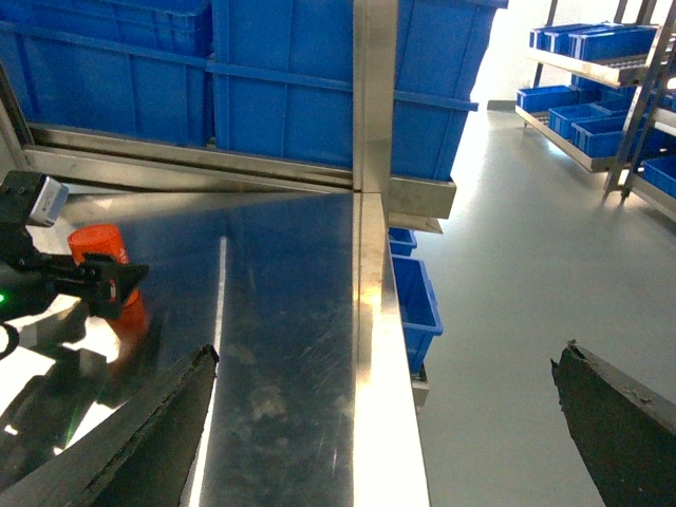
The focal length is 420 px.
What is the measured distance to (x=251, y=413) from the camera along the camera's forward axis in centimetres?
34.5

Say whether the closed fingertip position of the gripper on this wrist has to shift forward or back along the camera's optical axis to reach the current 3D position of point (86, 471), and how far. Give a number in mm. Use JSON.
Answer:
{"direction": "back", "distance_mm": 35}

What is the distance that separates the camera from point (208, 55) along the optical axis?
31.54 inches

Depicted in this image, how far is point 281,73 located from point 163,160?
0.270m

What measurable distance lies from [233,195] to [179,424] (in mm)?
686

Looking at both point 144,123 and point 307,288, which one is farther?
point 144,123

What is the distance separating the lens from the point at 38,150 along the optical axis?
0.738m

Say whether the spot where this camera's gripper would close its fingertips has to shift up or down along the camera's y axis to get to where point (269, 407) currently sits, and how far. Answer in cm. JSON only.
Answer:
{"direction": "down", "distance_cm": 9.7}

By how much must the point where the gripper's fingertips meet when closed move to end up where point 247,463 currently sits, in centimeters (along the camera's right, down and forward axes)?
(-7.9, 12.3, 20.6)

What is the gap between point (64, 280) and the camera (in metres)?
0.394

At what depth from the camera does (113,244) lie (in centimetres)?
43.2

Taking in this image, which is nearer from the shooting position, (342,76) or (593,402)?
(593,402)

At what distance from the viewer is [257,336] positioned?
16.79 inches

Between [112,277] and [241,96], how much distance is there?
47.1 centimetres

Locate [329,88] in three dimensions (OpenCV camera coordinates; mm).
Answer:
(-25, -306, 736)

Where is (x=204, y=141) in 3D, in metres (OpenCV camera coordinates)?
(-0.283, -0.250, 0.860)

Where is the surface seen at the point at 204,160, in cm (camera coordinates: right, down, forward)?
(-25.5, -19.0, 77.6)

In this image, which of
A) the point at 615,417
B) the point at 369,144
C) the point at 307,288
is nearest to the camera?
the point at 615,417

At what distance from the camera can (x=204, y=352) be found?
0.103 metres

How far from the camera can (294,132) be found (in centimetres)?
78.6

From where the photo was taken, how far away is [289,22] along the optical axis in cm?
68.9

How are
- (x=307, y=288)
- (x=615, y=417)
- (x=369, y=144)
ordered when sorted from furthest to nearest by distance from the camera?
(x=369, y=144) > (x=307, y=288) > (x=615, y=417)

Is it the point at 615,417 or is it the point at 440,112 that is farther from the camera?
the point at 440,112

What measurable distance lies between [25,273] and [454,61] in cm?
67.7

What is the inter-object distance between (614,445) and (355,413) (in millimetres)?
284

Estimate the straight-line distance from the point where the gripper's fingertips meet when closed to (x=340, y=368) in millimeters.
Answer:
298

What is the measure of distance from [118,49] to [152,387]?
2.840 ft
